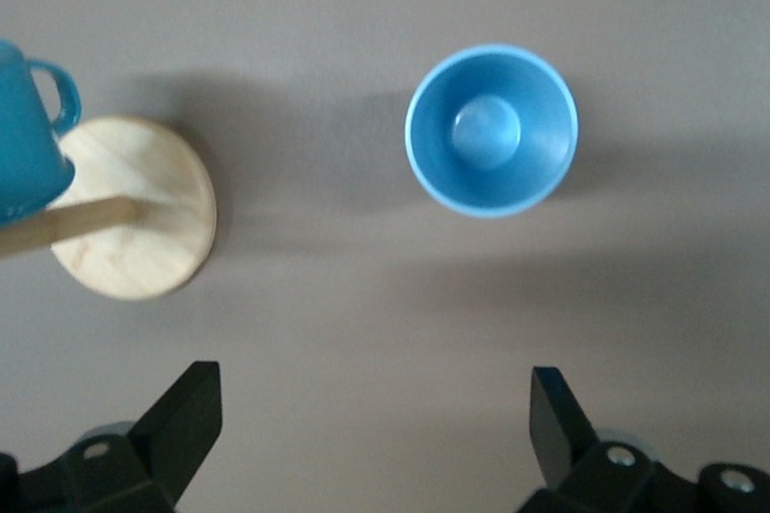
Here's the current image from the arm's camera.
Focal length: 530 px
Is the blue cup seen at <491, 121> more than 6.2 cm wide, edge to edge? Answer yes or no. yes
